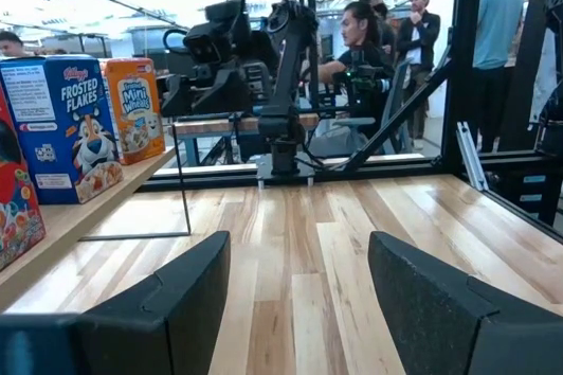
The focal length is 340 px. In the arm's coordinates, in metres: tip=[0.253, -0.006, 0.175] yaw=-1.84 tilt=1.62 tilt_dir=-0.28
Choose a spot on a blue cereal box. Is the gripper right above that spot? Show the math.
Blue cereal box: pixel (53, 85)
Where the gripper would land: below the picture
Offset right in the picture: about -0.178 m
Offset up in the picture: about 0.180 m
Picture right, in the arm's axes = (cos(yaw), sin(yaw)) = (cos(-1.84), sin(-1.84)) = (-0.266, -0.964)
Picture up, in the arm's axes = (-sin(yaw), cos(yaw)) = (0.964, -0.266)
Move = offset right * picture right + offset up * picture up = -0.178 * (-0.266, -0.964) + 0.180 * (0.964, -0.266) = (0.221, 0.124) m
New position = tip + move = (0.253, -0.006) + (0.221, 0.124) = (0.474, 0.118) m
Length of the move = sqrt(0.221^2 + 0.124^2) = 0.253 m
Lined up (within 0.02 m)? 0.253 >= 0.02, so no
